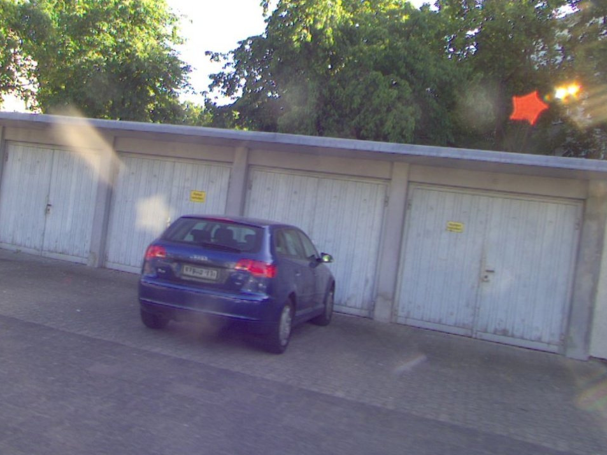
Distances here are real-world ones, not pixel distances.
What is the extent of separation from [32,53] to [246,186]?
45.8 ft

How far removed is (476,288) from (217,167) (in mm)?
4909

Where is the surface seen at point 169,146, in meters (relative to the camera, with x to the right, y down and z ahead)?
(-2.56, -1.49, 11.74)

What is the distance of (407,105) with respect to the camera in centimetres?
2058

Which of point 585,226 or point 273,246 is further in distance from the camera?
point 585,226

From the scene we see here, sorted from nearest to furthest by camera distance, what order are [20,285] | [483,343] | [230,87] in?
[20,285] → [483,343] → [230,87]

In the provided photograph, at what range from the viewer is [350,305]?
10.8 metres

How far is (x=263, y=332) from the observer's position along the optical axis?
21.5 feet

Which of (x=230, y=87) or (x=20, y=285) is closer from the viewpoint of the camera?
(x=20, y=285)

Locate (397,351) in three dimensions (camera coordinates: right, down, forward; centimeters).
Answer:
(121, 158, 853)

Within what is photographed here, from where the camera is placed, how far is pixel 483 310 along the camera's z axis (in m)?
10.3

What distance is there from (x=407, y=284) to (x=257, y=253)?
4565 millimetres

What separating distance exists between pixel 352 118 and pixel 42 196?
10163mm

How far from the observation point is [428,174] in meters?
10.5

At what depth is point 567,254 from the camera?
10.0 metres

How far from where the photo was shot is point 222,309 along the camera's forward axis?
21.0ft

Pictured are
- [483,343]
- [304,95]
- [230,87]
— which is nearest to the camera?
[483,343]

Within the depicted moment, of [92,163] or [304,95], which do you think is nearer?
[92,163]

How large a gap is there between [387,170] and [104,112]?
47.2 ft

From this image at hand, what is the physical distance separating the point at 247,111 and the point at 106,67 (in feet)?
17.8

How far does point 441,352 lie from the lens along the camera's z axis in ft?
29.3

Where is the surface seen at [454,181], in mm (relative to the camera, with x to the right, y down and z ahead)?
(2351, -705, 10333)

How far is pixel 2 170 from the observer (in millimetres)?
12871
